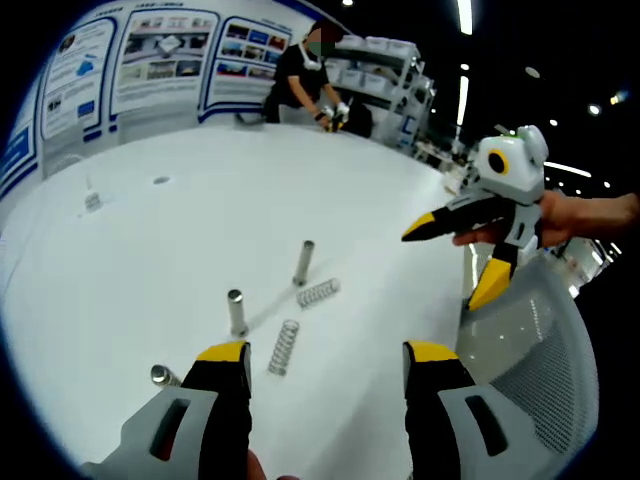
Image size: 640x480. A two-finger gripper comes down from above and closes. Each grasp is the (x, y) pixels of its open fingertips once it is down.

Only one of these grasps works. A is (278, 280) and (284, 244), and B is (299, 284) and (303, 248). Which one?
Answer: B

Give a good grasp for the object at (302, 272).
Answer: [[283, 271], [320, 259]]

